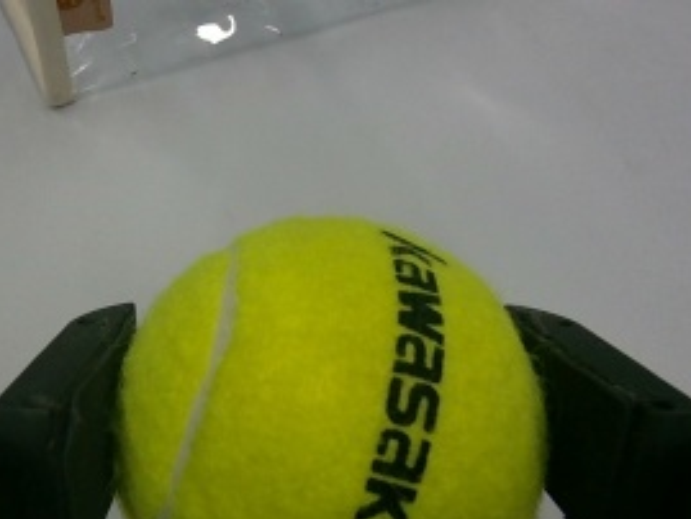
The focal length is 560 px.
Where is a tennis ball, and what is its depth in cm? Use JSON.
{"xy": [330, 425], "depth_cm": 6.4}
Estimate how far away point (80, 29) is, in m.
0.189
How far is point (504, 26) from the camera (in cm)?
24.6
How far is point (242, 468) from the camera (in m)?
0.066
